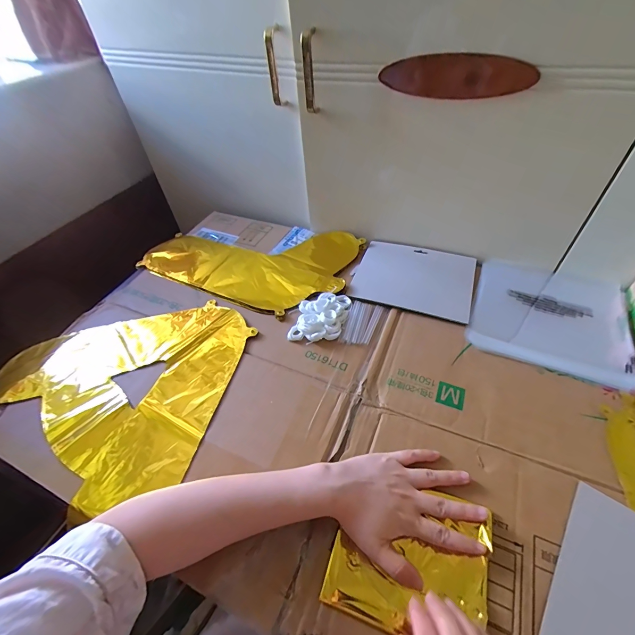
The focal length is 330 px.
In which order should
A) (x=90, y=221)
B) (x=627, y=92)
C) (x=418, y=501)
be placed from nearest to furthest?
(x=418, y=501) → (x=627, y=92) → (x=90, y=221)

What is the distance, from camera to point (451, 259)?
611mm

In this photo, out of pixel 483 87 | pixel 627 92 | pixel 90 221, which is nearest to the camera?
pixel 483 87

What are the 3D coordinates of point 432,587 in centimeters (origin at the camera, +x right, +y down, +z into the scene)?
(10.7, 25.0, 30.5)

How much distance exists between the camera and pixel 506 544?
1.059 feet

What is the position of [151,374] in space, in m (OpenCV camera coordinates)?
(-0.240, 0.083, 0.475)

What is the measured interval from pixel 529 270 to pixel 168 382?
0.632 metres

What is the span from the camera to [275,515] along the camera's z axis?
314 millimetres

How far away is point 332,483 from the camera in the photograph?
1.070ft

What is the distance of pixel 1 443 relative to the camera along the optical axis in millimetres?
437

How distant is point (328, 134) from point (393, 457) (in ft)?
1.674

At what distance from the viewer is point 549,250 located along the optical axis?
60.0 cm

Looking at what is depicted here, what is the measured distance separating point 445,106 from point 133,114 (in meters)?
0.738

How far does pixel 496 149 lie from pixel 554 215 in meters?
0.159

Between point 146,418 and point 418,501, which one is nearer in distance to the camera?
point 418,501

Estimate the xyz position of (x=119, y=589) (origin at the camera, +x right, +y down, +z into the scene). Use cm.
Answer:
(-15.5, 21.3, 25.8)

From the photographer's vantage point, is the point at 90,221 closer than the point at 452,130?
No

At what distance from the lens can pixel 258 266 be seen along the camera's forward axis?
62.0 cm

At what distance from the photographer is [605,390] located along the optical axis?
0.421 metres

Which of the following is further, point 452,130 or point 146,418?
point 452,130

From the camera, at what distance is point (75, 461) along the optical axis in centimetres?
39.7

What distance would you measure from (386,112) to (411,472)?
55.8cm

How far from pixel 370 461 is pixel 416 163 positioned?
52.7 cm
